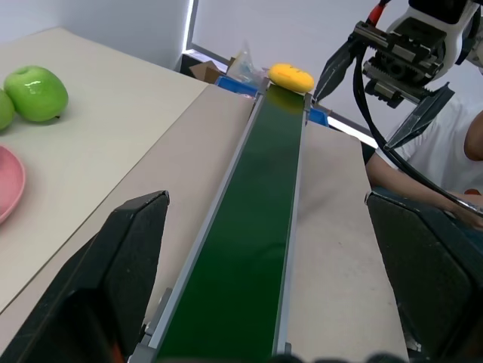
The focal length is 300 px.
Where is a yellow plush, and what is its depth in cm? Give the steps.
Location: (284, 75)
Endpoints: (286, 88), (296, 68)
Span in pixels = √((296 - 286)² + (88 - 68)²) = 22 px
Real span ≈ 4.7 cm
Depth = focal length · real span / span in pixels = 300 · 4.7 / 22 = 64.1 cm
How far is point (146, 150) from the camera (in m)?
0.448
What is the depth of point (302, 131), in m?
0.491
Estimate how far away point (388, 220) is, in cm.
9.0
